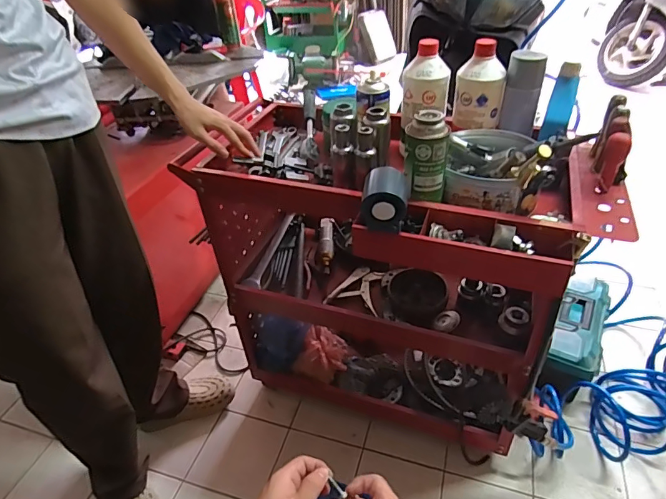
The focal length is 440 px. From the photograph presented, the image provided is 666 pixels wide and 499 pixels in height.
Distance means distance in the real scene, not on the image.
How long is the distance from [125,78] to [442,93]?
44.09 inches

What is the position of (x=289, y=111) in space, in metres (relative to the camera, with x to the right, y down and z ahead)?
(-0.108, -0.347, 1.112)

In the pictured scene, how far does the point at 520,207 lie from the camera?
0.73 m

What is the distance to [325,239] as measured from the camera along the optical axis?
1.16 m

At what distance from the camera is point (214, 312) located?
1564mm

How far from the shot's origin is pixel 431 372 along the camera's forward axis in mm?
1151

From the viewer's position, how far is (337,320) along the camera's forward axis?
1323 mm

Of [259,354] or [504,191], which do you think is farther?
[259,354]

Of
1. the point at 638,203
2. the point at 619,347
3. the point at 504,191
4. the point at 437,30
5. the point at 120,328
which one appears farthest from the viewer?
the point at 638,203

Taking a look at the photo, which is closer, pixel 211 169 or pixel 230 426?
pixel 211 169

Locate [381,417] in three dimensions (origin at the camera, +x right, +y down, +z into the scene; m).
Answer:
(0.128, 0.443, 1.165)

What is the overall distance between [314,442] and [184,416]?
36.1 centimetres

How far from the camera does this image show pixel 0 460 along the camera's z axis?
47.11 inches

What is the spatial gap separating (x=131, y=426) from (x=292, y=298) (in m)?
0.42

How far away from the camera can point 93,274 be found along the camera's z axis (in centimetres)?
86.0

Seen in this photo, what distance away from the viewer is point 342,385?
3.829ft

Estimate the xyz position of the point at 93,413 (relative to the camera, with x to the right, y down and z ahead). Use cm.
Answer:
(-45.7, 31.3, 84.4)

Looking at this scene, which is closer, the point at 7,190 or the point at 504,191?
the point at 7,190

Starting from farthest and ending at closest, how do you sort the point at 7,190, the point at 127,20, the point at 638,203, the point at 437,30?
the point at 638,203 → the point at 437,30 → the point at 127,20 → the point at 7,190

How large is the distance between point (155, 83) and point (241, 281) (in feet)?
1.54

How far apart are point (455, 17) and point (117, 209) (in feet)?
3.84

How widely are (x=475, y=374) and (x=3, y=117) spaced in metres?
1.12

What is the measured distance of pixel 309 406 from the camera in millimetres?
1244
